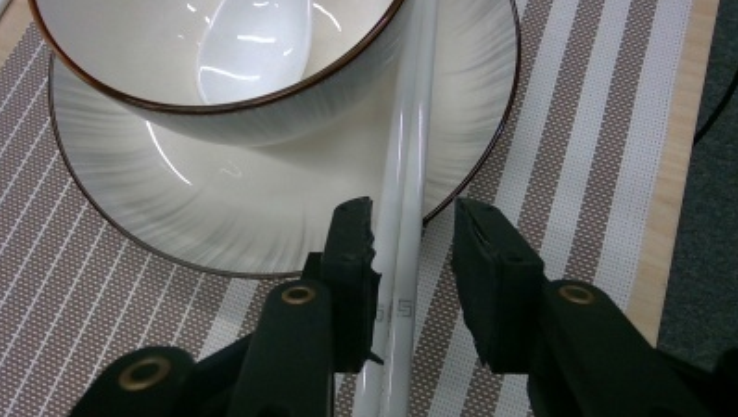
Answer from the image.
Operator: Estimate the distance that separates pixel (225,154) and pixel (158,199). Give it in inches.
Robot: Taking depth into account, pixel (225,154) and pixel (158,199) are 1.2in apart.
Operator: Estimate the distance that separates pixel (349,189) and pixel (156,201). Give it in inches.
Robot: Taking depth into account, pixel (349,189) and pixel (156,201) are 2.9in apart.
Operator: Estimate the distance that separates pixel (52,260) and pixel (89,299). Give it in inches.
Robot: Taking depth into account, pixel (52,260) and pixel (89,299) are 1.0in apart.
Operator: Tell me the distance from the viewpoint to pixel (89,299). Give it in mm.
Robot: From the lens, pixel (89,299) is about 167mm away.
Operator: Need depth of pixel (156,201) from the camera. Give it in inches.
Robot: In camera coordinates, pixel (156,201) has a depth of 6.2in.
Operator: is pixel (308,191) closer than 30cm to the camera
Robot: yes
